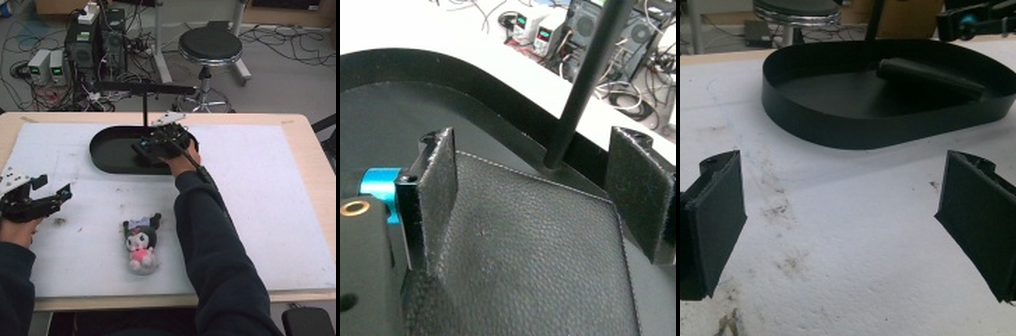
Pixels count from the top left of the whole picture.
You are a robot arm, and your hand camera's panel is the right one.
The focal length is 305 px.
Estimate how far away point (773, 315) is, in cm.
14.3
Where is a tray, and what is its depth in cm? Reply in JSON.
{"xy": [855, 126], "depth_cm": 23.5}
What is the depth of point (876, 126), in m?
0.238
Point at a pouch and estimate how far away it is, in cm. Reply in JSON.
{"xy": [931, 77], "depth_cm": 31.6}
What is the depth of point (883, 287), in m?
0.161
